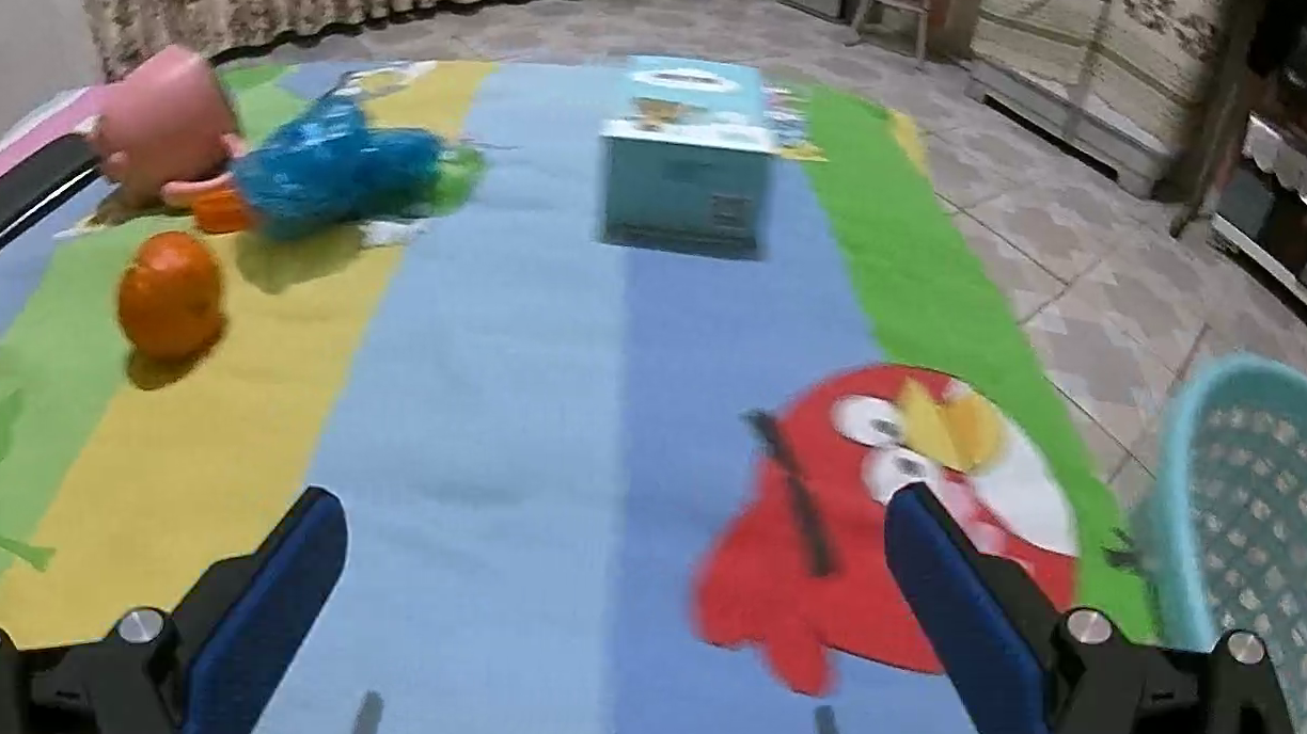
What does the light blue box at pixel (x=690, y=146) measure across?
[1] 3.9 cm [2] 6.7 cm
[2] 6.7 cm
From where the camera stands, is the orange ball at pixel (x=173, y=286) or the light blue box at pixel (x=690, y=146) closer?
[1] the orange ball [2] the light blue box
[1] the orange ball
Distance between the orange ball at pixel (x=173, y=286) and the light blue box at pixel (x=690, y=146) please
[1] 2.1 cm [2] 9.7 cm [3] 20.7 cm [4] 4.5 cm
[3] 20.7 cm
